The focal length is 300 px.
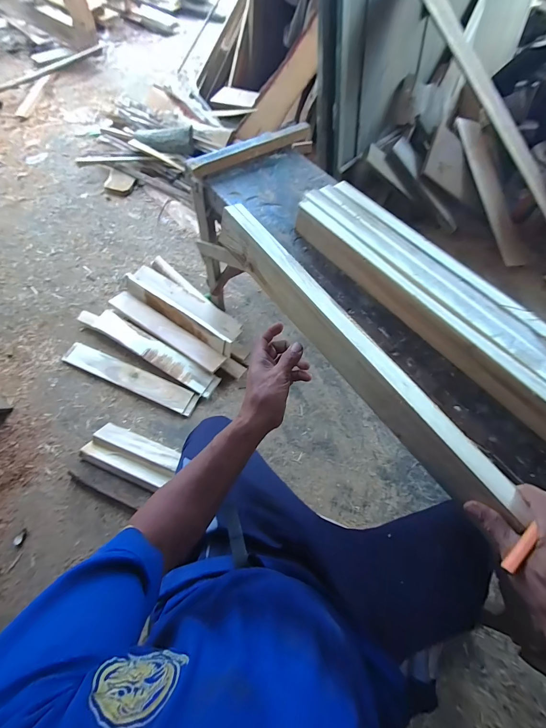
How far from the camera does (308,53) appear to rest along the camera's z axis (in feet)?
3.906

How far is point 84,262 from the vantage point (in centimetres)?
117.3

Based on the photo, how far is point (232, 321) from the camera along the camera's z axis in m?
1.014

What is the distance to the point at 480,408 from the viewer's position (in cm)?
46.0

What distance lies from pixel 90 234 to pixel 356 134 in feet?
3.713

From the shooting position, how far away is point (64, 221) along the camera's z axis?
125.2 cm

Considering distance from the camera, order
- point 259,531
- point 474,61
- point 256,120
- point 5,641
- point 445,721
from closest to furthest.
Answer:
point 5,641
point 259,531
point 445,721
point 474,61
point 256,120

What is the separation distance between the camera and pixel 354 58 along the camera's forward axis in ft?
3.299

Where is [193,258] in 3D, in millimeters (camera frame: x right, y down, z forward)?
(-319, -421, 1212)

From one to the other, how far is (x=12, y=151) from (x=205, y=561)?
6.588 ft

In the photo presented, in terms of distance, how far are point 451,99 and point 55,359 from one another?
6.386 feet

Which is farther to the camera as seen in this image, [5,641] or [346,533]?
[346,533]

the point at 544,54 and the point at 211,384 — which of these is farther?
the point at 544,54

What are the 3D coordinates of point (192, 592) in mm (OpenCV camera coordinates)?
(-119, 336, 446)

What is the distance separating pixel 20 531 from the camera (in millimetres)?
768

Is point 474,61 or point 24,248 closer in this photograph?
point 474,61

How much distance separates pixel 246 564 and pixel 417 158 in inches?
59.59

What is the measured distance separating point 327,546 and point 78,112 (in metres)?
2.333

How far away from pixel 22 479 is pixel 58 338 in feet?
1.479

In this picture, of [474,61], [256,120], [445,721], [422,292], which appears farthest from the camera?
[256,120]

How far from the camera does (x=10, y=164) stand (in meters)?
1.422

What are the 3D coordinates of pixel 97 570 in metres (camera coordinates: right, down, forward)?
(-0.179, 0.211, 0.310)

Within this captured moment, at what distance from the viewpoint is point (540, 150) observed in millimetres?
1258
